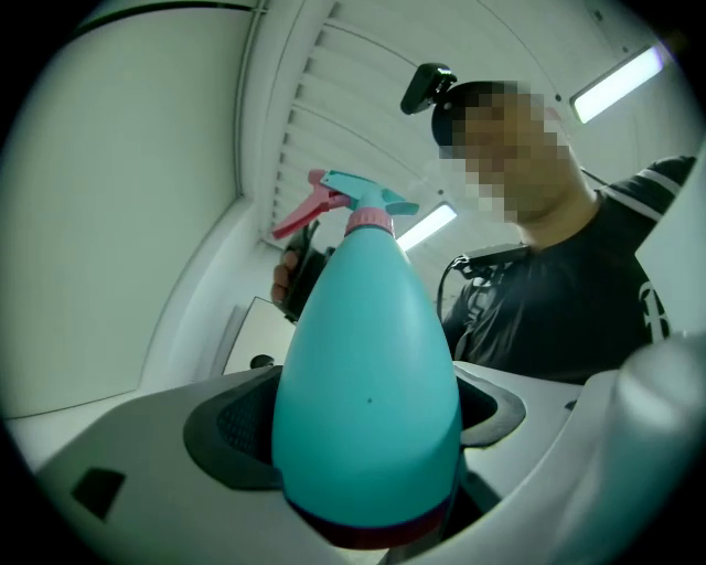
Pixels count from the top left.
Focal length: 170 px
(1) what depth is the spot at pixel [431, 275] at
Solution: 2791 mm
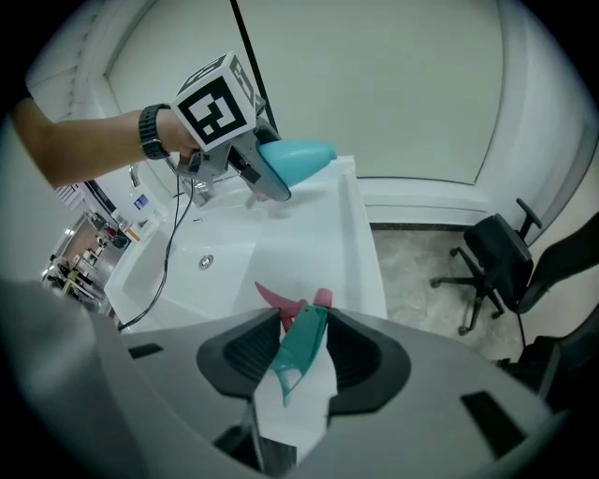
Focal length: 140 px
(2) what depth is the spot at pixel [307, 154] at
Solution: 186 mm
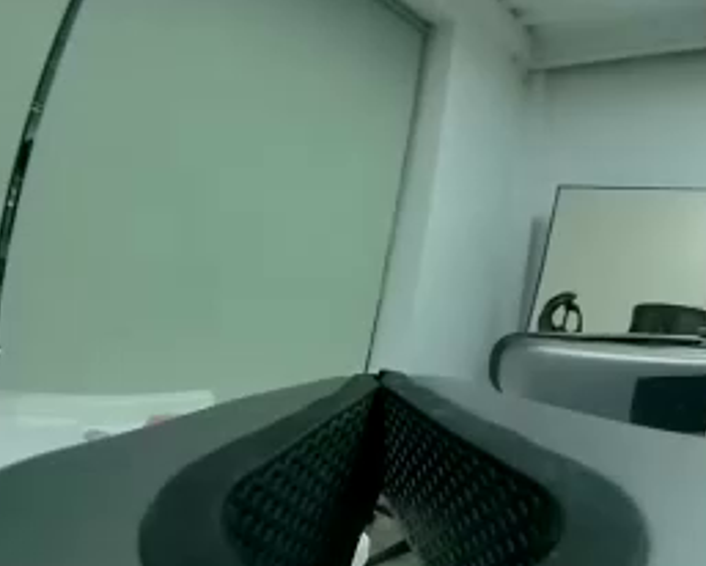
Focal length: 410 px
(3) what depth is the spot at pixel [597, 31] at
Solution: 2205 mm
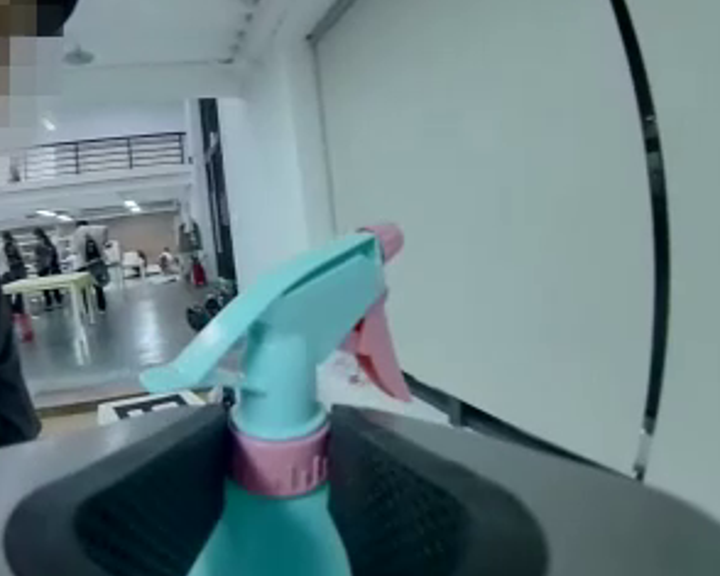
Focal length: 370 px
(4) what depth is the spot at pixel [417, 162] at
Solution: 1555 mm
